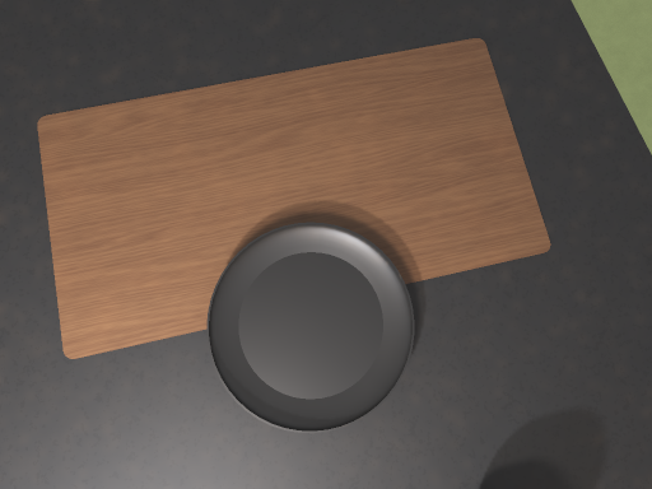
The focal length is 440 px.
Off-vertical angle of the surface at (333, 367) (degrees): 90
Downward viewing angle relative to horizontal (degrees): 79
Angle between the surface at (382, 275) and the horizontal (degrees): 24
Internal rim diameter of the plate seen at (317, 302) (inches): 8.0
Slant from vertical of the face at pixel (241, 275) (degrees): 68
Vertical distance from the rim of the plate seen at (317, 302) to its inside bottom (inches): 0.6
